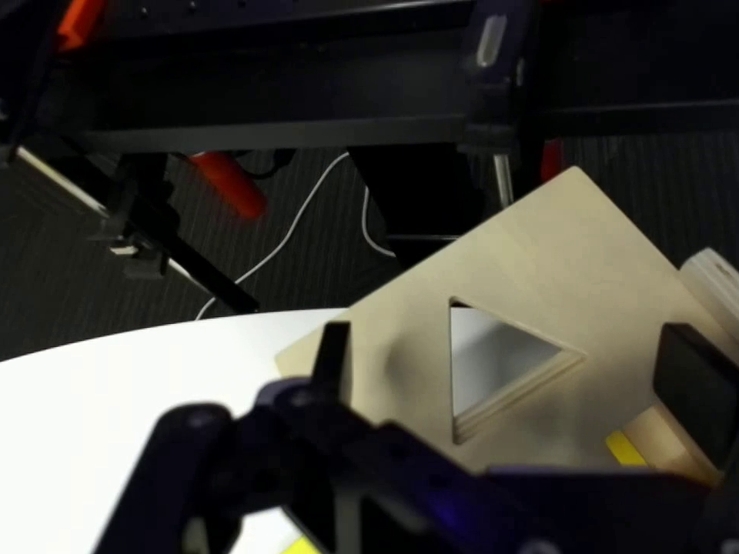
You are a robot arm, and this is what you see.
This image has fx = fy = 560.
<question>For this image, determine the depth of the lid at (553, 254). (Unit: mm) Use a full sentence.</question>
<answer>The camera depth at the lid at (553, 254) is 179 millimeters.</answer>
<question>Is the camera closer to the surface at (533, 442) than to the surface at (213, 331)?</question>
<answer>Yes.</answer>
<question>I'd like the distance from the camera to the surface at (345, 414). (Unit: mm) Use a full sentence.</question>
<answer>The surface at (345, 414) appears at a camera distance of 110 millimeters.</answer>
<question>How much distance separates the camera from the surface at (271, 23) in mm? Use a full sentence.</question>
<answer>In camera coordinates, the surface at (271, 23) has a depth of 235 millimeters.</answer>
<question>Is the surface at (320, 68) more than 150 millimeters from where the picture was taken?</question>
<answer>Yes.</answer>
